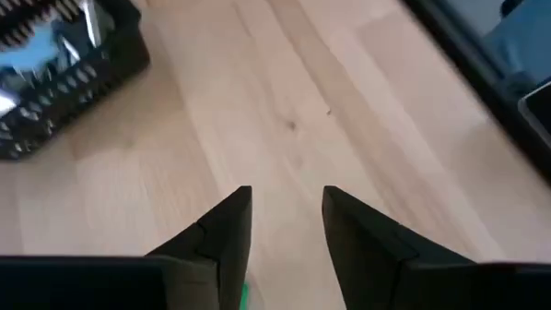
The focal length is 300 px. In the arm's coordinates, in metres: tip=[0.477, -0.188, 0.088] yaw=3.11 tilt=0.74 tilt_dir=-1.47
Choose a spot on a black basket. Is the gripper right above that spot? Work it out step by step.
Black basket: at (11, 5)
Spot straight below the gripper: (291, 229)
Gap right in the image ~ -0.208 m
Gap up in the image ~ 0.164 m
Image right, in the arm's axes = (cos(yaw), sin(yaw)) = (cos(3.11), sin(3.11)) = (-1.000, 0.032)
Image up, in the arm's axes = (-sin(yaw), cos(yaw)) = (-0.032, -1.000)
Move = gap right * image right + gap up * image up = -0.208 * (-1.000, 0.032) + 0.164 * (-0.032, -1.000) = (0.203, -0.171) m
Target = tip + move = (0.477, -0.188) + (0.203, -0.171) = (0.680, -0.359) m
Distance to move = sqrt(0.203**2 + (-0.171)**2) = 0.265 m
Lined up (within 0.02 m)? 0.265 >= 0.02, so no
